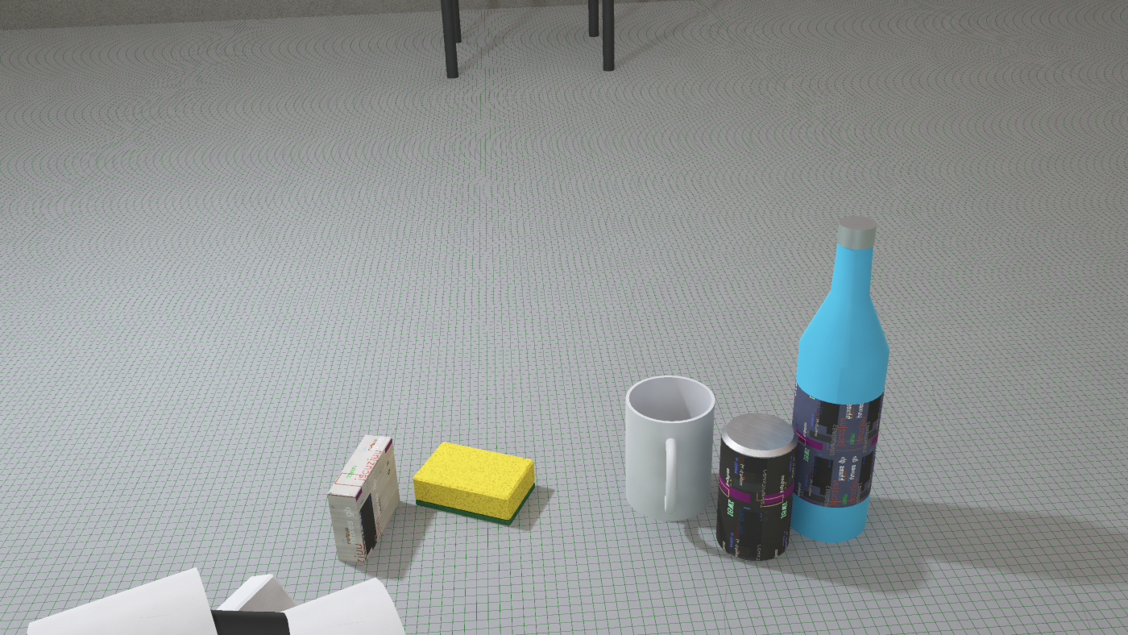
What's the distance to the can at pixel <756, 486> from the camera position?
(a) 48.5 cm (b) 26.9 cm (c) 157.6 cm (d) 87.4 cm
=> (d)
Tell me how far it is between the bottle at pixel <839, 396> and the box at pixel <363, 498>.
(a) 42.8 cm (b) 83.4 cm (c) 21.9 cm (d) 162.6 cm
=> (a)
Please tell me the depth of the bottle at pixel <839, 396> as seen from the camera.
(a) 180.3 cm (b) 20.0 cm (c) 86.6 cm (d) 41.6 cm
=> (c)
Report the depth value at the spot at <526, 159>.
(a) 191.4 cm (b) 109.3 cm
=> (a)
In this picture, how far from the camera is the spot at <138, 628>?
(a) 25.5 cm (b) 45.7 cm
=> (b)
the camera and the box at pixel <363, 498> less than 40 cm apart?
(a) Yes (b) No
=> (b)
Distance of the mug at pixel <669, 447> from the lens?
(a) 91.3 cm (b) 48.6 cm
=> (a)
